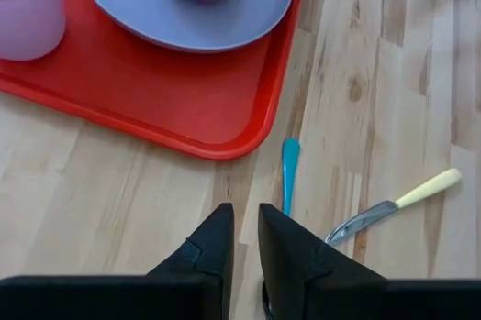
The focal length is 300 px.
If the knife near column 450, row 177 were pushed toward the right edge of the photo, would it get horizontally farther from the cup near column 15, row 27?
=> yes
To crop away whatever lies beyond the cup near column 15, row 27, on the side opposite the knife near column 450, row 177, which edge of the image would you trim, left or right?
=> left
If both were identical tools, which would look smaller to this wrist camera, the cup near column 15, row 27 or the knife near column 450, row 177?
=> the knife
Under the rule 'ignore the cup near column 15, row 27 unless it is the farther of it and the knife near column 450, row 177 from the lens', is the cup near column 15, row 27 ignored?
=> yes
